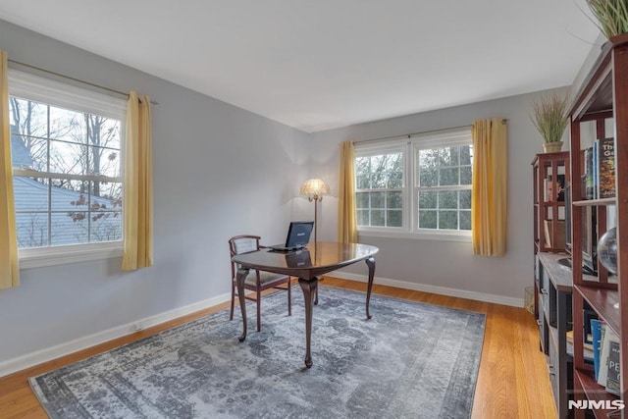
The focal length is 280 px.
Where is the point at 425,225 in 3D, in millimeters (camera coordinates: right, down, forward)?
(1520, 214, 3850)

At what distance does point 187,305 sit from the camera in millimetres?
3027

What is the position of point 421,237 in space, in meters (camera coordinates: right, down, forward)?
(1.45, 0.39, 3.82)

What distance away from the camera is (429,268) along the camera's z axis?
3.76m

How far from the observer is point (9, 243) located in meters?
1.88

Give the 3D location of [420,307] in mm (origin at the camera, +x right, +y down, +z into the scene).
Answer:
(1185, 1092, 3141)

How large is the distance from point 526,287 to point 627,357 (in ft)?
9.27

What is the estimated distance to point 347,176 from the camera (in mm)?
4324

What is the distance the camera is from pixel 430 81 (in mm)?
2861

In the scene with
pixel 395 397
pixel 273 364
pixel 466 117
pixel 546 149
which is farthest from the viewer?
pixel 466 117

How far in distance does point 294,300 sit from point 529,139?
3.21 m

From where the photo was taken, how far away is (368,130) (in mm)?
4281

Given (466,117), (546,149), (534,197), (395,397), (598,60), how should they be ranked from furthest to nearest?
(466,117) > (534,197) > (546,149) > (395,397) > (598,60)

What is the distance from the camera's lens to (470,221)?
3.53 meters

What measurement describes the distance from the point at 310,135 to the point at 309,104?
132 centimetres

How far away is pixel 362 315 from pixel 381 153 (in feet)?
7.79

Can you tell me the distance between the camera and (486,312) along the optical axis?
3012mm

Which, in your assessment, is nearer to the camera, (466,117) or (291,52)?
(291,52)

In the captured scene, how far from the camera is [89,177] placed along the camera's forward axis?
2.38m

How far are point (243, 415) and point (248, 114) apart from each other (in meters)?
3.30

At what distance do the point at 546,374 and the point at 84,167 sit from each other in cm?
381

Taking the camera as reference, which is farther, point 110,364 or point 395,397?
point 110,364

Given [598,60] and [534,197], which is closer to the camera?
[598,60]
